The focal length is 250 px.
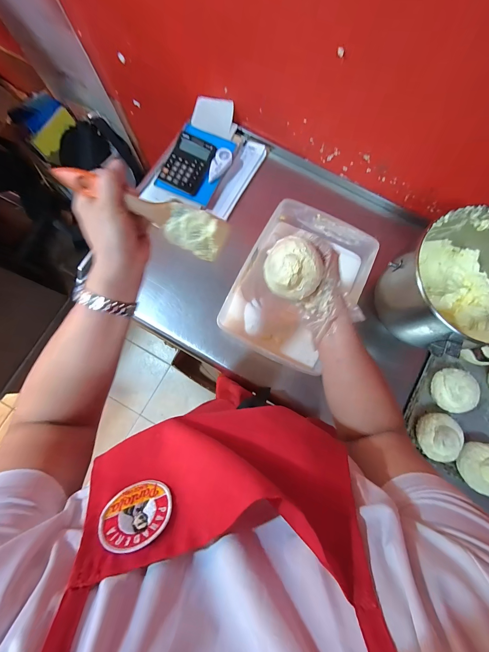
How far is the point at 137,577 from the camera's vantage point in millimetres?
161

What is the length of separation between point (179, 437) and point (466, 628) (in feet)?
0.692

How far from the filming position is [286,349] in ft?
1.843

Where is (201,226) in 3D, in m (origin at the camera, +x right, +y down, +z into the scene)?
(-0.055, -0.128, 0.325)

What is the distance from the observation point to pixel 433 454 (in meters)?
0.518

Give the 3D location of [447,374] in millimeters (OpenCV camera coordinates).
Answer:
(447, 106, 557)

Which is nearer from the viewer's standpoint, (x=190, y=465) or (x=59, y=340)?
(x=190, y=465)

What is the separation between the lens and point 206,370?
832mm

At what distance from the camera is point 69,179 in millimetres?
262

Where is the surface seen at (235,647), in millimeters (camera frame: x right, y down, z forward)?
(-5, 181, 142)

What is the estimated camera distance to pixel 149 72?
739mm

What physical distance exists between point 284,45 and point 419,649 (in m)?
0.849

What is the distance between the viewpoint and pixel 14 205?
100.5cm

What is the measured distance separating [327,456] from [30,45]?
136.8 centimetres

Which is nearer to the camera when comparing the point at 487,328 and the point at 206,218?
the point at 206,218

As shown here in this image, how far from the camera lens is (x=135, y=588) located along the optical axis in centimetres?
15.6

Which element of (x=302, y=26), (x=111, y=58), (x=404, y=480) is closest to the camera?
(x=404, y=480)

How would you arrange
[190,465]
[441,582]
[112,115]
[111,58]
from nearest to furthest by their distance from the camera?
1. [441,582]
2. [190,465]
3. [111,58]
4. [112,115]

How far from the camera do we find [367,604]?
141 mm

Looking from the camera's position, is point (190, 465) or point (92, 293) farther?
point (92, 293)

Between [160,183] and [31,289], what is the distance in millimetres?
612

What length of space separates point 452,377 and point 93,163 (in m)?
1.377

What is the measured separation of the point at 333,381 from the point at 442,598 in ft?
0.852
